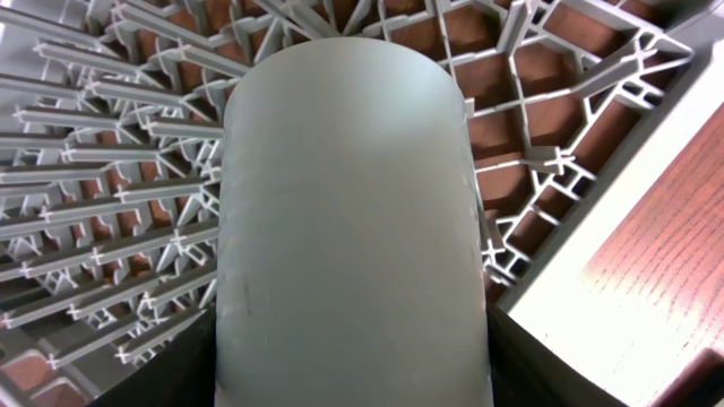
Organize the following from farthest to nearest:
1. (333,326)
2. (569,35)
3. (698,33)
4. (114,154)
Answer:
(114,154) > (569,35) > (698,33) > (333,326)

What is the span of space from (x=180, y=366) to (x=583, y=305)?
271 millimetres

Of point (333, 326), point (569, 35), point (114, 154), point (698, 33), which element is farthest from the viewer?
point (114, 154)

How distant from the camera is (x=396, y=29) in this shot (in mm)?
256

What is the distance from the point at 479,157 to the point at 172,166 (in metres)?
0.26

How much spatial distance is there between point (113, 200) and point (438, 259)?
331 mm

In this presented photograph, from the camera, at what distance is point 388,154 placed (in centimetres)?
7.6

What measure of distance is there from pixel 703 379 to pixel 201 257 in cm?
38.5

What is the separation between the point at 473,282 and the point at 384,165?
0.03 meters

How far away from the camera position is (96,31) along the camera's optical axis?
0.32 metres

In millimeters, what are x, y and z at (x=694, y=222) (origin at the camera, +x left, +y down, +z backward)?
(-215, 13, -234)

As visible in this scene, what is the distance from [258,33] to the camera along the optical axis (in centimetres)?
28.5

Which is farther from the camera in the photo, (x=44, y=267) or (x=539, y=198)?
(x=44, y=267)

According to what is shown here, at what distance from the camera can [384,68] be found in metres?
0.08

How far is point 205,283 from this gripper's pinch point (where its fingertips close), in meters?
0.24

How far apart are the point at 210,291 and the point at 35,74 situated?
25.4 cm

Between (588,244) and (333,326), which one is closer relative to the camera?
(333,326)

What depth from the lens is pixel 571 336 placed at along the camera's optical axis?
0.26m

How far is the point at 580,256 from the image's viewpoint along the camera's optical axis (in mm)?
228

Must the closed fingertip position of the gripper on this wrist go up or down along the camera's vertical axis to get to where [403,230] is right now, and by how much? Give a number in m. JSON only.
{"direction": "up", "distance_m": 0.029}

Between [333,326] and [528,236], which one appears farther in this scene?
[528,236]

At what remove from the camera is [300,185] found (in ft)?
0.24

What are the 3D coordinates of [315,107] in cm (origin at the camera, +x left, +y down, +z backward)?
(0.9, -2.0, -7.8)

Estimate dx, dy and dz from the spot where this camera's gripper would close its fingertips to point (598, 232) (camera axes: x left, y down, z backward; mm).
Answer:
(-147, -16, -128)

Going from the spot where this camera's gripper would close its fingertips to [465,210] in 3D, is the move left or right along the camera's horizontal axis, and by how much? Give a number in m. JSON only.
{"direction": "right", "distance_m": 0.025}

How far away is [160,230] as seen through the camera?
318 millimetres

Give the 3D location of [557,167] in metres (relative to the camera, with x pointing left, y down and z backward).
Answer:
(-0.091, -0.016, -0.168)
